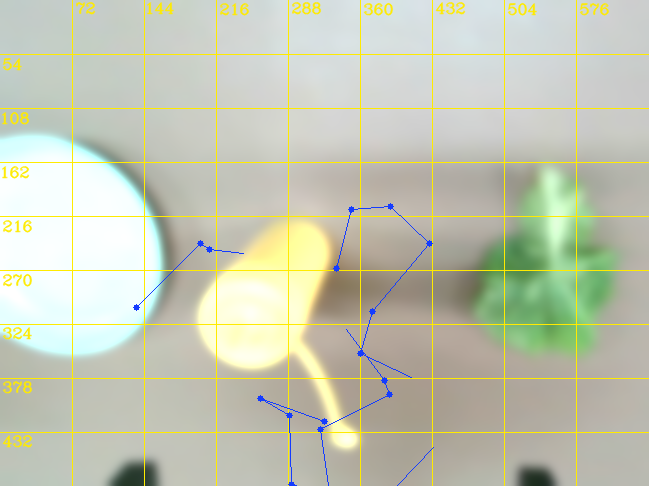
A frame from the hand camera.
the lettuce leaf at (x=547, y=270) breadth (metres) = 0.108
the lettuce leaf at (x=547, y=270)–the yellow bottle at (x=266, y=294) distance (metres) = 0.249
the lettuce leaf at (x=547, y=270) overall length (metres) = 0.156
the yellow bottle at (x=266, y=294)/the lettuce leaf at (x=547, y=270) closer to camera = yellow bottle
